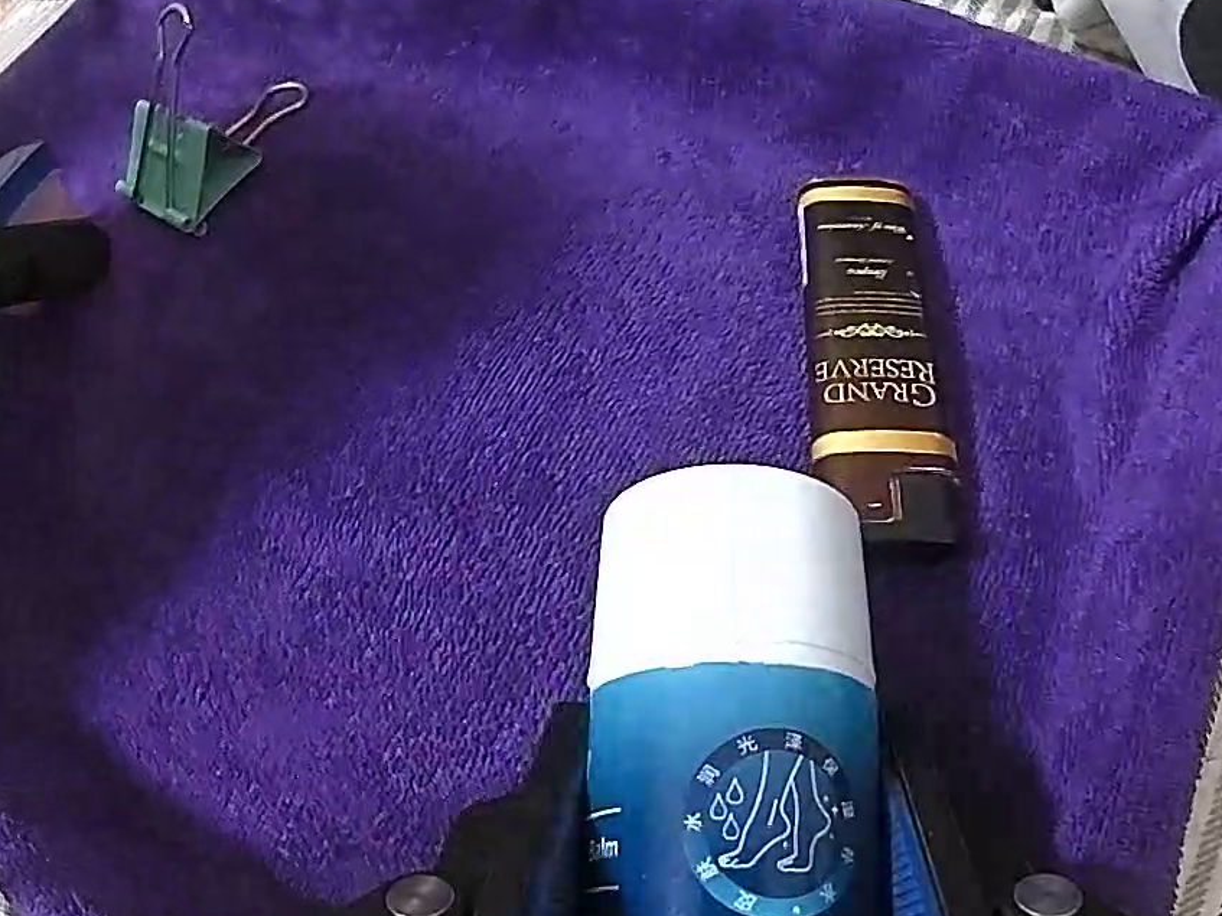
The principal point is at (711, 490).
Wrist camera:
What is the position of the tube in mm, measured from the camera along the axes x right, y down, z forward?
[24, -26, 145]

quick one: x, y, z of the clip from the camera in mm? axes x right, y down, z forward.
[-129, -79, 172]

